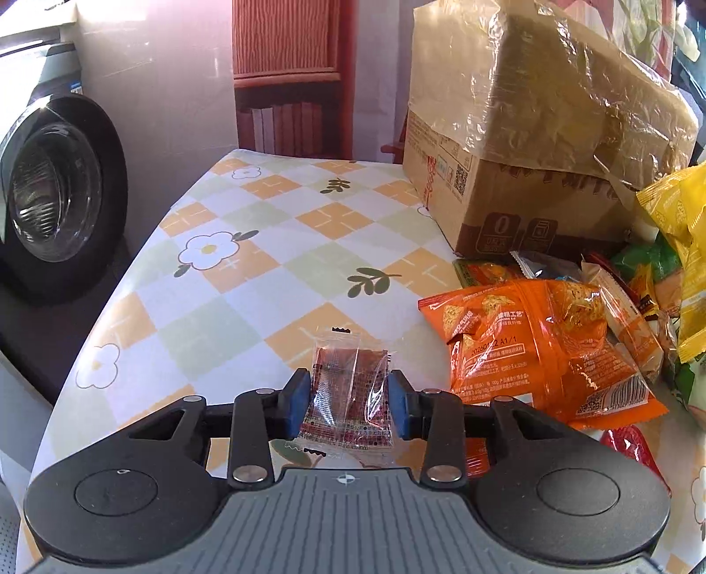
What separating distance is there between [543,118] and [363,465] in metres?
0.252

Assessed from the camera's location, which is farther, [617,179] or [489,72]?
[617,179]

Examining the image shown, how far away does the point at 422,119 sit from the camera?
0.291m

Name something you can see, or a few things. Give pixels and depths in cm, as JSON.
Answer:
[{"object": "cardboard box", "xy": [521, 146], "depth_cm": 19.9}, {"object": "desk", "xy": [274, 247], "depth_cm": 27.7}]

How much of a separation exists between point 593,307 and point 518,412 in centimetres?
10.9

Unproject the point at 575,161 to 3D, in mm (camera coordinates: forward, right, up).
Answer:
(202, 184, 110)

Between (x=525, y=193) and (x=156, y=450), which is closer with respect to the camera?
(x=156, y=450)

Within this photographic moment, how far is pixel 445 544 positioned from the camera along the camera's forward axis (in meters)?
0.041

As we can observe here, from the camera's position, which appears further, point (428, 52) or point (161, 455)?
point (428, 52)

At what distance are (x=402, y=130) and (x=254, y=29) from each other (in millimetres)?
340

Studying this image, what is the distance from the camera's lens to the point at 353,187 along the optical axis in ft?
1.216

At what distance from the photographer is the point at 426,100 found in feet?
0.934

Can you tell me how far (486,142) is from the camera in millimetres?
201

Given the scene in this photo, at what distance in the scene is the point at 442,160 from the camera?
0.925ft

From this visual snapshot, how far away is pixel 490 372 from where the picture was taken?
0.458 ft

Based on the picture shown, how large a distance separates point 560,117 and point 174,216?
37.3cm

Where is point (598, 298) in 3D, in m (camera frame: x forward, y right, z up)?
(0.149, 0.145, 0.000)

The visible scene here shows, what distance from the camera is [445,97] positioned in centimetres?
24.4
